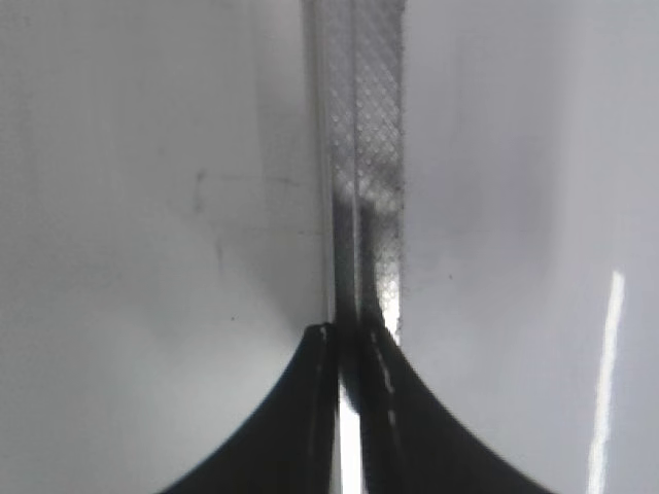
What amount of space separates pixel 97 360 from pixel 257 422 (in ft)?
0.211

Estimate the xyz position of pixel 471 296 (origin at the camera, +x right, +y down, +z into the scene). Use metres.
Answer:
(0.035, 0.016, 0.125)

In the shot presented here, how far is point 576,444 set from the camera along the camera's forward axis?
0.141m

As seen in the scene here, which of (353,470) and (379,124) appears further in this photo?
(353,470)

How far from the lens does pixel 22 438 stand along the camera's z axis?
128 mm

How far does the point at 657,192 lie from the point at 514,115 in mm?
42

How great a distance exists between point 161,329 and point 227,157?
45 mm

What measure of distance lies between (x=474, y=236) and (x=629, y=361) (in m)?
0.058

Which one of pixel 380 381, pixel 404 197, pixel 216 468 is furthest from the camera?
pixel 404 197

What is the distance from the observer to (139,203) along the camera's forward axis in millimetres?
115

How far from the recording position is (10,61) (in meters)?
0.105

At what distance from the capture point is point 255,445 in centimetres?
7.3

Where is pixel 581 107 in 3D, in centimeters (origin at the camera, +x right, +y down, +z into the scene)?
(5.7, -2.8, 11.5)

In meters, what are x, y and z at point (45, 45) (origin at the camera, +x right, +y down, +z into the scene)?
(-0.058, -0.038, 0.105)

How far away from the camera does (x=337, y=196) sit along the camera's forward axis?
11.6 centimetres

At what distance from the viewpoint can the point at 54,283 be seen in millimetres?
118

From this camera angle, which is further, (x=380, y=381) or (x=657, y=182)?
(x=657, y=182)

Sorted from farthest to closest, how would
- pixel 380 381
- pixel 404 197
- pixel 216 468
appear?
pixel 404 197, pixel 380 381, pixel 216 468

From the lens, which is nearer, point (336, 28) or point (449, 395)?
point (336, 28)

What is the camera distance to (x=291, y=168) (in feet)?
0.379

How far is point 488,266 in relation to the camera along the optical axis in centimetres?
12.3

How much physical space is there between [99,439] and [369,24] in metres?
0.120

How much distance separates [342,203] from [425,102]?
0.029 metres
